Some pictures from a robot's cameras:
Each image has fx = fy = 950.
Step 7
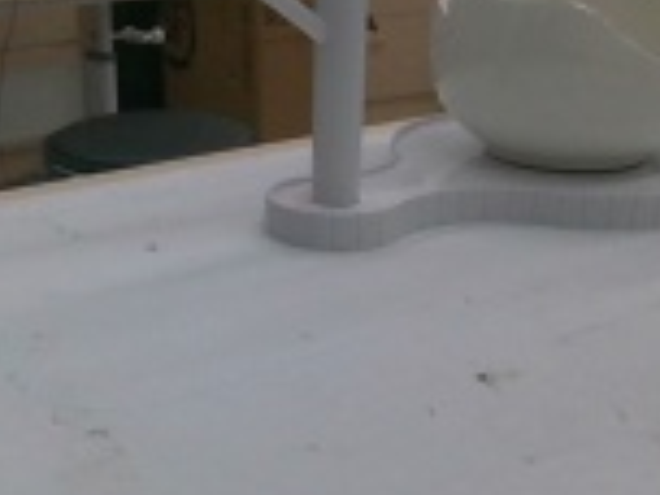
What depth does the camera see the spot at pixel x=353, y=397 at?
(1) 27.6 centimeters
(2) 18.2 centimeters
(1) 27.6 centimeters
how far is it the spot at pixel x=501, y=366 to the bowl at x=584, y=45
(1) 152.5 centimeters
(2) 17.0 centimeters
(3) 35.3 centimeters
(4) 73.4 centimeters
(2) 17.0 centimeters
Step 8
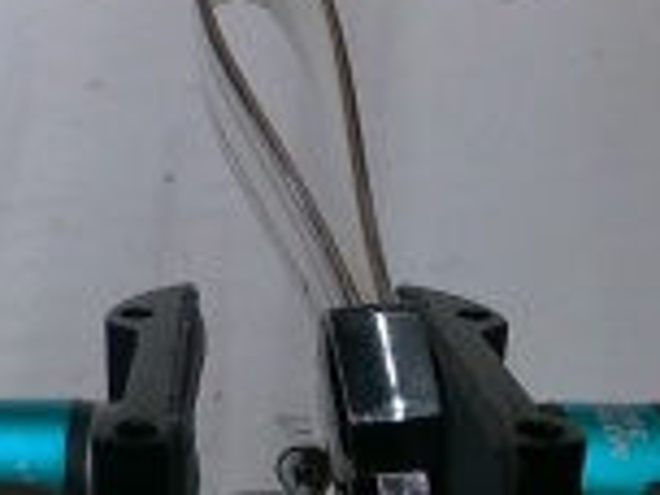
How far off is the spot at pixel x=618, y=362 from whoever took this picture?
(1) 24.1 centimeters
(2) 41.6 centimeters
(1) 24.1 centimeters
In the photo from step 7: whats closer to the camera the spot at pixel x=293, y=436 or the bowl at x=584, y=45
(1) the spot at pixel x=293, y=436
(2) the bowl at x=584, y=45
(1) the spot at pixel x=293, y=436
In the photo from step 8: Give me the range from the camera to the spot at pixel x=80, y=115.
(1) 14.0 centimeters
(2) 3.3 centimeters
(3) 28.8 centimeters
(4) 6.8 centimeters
(3) 28.8 centimeters
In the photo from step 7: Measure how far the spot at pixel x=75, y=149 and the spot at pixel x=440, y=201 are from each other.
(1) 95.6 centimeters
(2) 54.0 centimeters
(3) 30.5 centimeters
(1) 95.6 centimeters
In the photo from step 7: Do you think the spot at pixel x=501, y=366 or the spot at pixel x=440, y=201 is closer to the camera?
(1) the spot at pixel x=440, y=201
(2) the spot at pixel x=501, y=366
(2) the spot at pixel x=501, y=366
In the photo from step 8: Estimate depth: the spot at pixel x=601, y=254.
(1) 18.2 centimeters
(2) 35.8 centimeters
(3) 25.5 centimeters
(3) 25.5 centimeters
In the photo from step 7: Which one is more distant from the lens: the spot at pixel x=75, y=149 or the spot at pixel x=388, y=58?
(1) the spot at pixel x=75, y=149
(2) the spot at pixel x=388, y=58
(2) the spot at pixel x=388, y=58
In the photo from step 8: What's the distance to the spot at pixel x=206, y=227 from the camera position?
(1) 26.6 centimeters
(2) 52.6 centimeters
(1) 26.6 centimeters
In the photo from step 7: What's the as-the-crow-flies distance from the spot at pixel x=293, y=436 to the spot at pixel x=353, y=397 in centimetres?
2.9 centimeters.
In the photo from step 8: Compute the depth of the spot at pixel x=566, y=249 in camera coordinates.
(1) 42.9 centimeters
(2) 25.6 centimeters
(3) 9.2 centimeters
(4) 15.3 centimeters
(2) 25.6 centimeters
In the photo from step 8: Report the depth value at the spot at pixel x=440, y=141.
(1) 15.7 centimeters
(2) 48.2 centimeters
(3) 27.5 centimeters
(3) 27.5 centimeters
